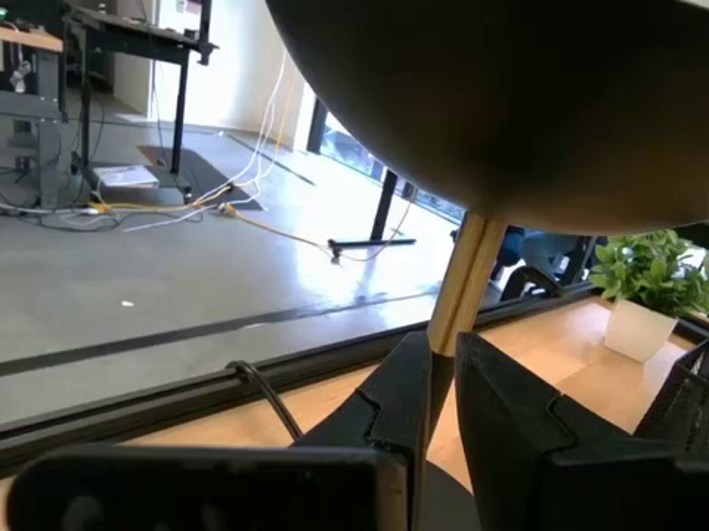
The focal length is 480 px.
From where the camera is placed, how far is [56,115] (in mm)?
2510

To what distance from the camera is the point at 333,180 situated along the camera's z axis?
4.688 m

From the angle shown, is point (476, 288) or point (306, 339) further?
point (306, 339)

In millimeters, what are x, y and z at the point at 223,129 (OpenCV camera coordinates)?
(-1301, -1372, 4932)

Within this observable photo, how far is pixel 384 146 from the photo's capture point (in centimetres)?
11.0

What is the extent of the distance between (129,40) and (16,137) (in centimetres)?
86.1

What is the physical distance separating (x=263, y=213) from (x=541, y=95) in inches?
134.49

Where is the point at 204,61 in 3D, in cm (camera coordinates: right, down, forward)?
(-85.7, -117.8, 283.2)

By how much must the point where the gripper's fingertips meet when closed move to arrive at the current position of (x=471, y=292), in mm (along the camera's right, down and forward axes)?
(18, -12, 42)

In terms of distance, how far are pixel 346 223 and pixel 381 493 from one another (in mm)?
3622

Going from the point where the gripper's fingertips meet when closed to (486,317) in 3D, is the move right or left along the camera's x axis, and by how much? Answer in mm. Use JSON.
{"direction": "right", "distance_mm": 133}

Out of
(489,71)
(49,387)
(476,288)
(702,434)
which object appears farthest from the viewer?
(49,387)

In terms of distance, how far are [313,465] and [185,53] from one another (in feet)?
10.807

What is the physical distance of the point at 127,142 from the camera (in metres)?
3.821

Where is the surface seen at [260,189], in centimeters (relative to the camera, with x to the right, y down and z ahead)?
(-73.9, -60.6, 389.8)

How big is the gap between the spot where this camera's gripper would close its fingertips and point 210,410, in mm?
251

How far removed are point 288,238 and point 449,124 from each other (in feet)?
10.146

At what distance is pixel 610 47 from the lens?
0.064 meters

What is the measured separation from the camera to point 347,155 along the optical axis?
16.279ft

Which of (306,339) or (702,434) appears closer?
(702,434)

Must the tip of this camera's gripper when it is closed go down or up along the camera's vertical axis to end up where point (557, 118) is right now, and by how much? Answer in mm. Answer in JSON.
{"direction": "up", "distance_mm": 45}

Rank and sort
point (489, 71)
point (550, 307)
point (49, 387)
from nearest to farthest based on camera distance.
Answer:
point (489, 71) → point (550, 307) → point (49, 387)

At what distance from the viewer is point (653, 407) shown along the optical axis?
0.364 metres

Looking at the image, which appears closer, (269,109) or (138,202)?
(138,202)

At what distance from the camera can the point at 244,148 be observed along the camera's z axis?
192.35 inches

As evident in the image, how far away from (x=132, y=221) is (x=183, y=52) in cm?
104.7

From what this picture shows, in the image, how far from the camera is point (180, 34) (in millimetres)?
2825
